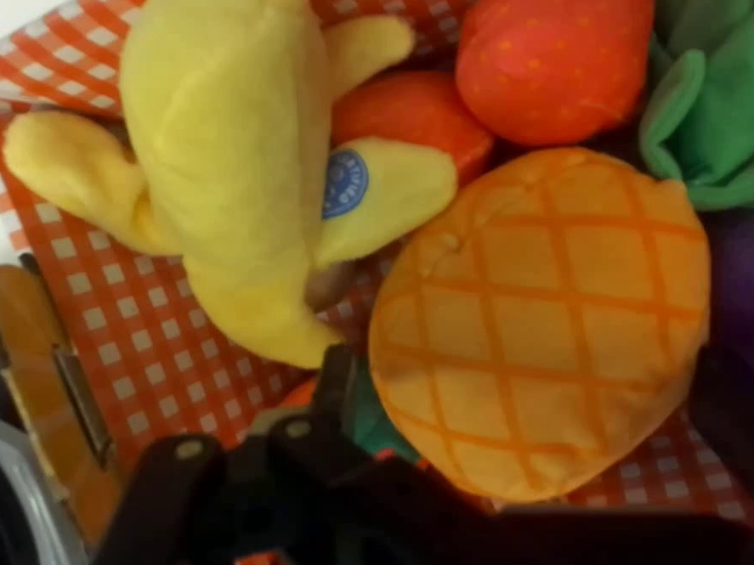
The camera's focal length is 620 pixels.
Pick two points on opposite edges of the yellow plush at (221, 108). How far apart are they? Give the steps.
Actual size: about 7.7 cm
Edge pixels: (129, 35), (389, 241)
Apparent size = sqrt((389 - 129)^2 + (241 - 35)^2) = 332 px
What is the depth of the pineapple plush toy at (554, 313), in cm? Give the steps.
Actual size: about 8.8 cm
Edge pixels: (412, 444), (686, 193)
Apparent size = sqrt((686 - 412)^2 + (444 - 193)^2) = 372 px
Depth = focal length * actual size / apparent size = 620 * 8.8 / 372 = 14.7 cm
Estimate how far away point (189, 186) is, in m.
0.138
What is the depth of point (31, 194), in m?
0.172
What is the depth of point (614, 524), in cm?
9.3
